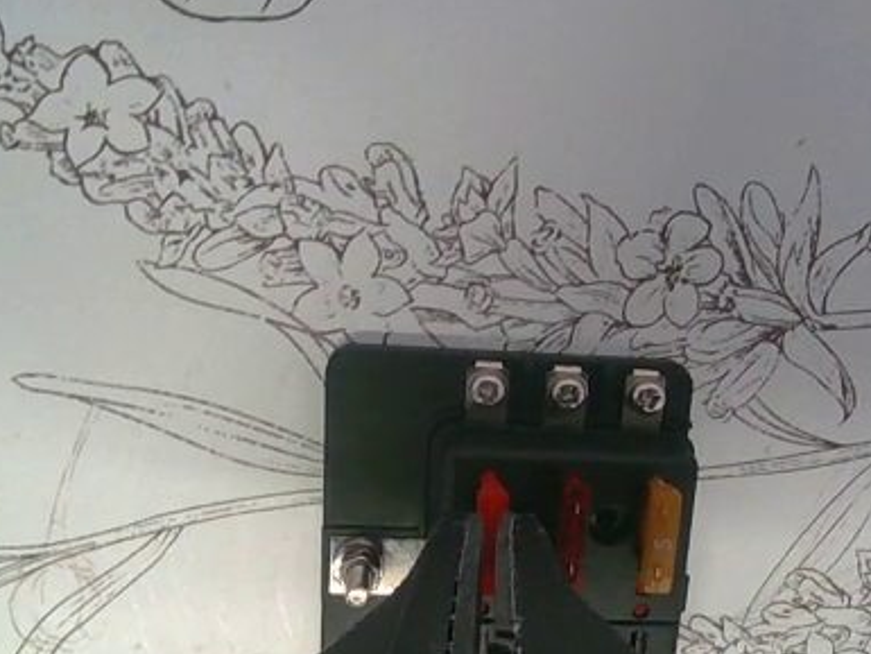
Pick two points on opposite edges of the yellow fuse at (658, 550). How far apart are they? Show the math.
Real size ≈ 2.1 cm
Edge pixels: (654, 593), (666, 482)
Size in pixels = √((666 − 654)² + (593 − 482)²) = 112 px
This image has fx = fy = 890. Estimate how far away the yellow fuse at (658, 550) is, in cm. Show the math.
Depth = focal length × real size ÷ size in pixels = 890 × 2.1 ÷ 112 = 16.7 cm
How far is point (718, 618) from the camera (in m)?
0.19
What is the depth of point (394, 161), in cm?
16.2
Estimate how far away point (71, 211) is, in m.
0.16
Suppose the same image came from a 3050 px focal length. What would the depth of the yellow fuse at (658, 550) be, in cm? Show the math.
Depth = focal length × real size ÷ size in pixels = 3050 × 2.1 ÷ 112 = 57.2 cm
